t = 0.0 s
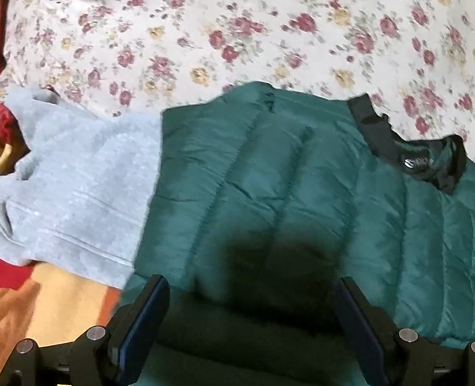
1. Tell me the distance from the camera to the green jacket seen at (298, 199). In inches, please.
7 inches
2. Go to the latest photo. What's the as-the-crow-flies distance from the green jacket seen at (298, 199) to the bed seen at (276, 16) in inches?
9 inches
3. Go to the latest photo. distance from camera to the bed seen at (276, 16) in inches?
11 inches
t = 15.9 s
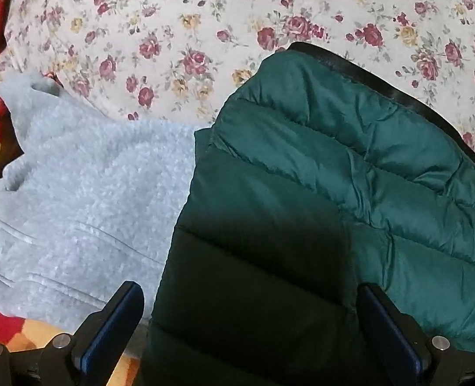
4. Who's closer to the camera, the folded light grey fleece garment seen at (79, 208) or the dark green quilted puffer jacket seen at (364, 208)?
the dark green quilted puffer jacket
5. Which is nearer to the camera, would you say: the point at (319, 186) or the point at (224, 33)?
the point at (319, 186)
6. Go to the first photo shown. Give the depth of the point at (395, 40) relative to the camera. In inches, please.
10 inches
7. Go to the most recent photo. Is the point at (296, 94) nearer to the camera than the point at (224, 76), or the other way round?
the point at (296, 94)
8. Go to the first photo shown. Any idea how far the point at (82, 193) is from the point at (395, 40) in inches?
15 inches
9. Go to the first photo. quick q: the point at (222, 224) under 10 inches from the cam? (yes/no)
yes
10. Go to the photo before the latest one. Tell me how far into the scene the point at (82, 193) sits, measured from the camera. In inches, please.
9 inches
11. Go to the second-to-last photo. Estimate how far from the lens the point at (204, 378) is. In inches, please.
5 inches
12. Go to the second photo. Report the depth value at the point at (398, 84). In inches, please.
9 inches
